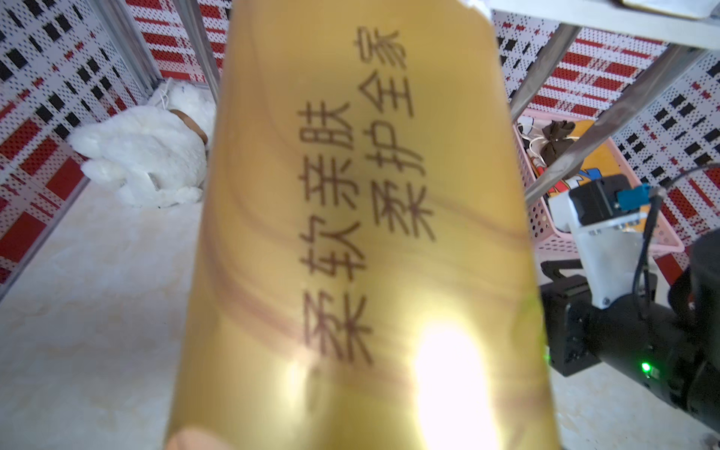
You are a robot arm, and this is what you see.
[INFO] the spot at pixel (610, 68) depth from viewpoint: 59.6 centimetres.
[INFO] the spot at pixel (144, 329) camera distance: 34.3 centimetres.
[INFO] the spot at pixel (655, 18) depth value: 20.3 centimetres.
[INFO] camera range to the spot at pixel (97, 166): 38.9 centimetres.
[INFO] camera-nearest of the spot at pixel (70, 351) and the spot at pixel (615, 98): The spot at pixel (70, 351).
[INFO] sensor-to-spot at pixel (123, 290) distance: 36.4 centimetres.
